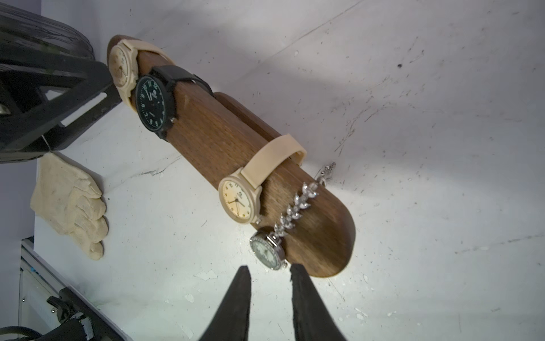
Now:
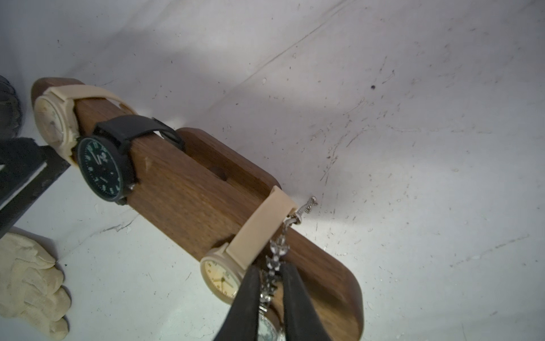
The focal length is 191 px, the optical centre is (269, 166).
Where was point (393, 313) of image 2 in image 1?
[387, 290]
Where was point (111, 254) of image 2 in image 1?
[144, 194]
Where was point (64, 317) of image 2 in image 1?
[101, 242]
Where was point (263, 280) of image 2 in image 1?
moved
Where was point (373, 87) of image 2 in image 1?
[400, 65]
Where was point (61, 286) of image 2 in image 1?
[103, 216]
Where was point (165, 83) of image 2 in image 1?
[209, 50]
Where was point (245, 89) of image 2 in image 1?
[278, 60]
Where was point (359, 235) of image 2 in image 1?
[365, 208]
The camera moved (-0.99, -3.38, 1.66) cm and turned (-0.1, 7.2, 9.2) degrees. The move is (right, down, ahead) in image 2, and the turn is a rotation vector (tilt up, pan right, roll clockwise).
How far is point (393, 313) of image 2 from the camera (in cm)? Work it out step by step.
Match in image 1: (387, 290)
Lens distortion: small, but non-square pixels can throw off triangulation
Estimated depth ≈ 16.8 cm
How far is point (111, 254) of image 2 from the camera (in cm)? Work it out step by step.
Match in image 1: (144, 194)
Lens distortion: small, but non-square pixels can throw off triangulation
Estimated depth ≈ 24.8 cm
